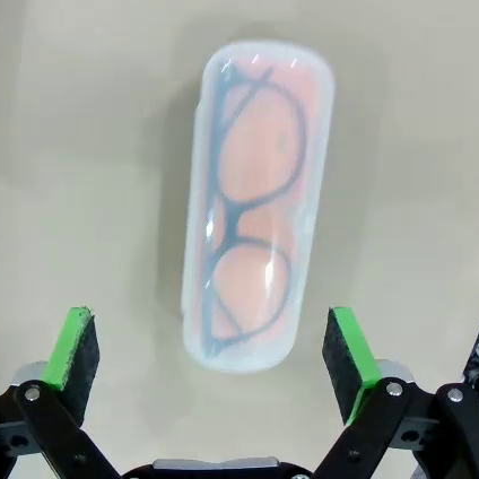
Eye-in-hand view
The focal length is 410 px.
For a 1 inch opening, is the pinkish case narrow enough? Nope
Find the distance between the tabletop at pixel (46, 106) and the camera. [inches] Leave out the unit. 7.5
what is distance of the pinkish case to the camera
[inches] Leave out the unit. 7.6
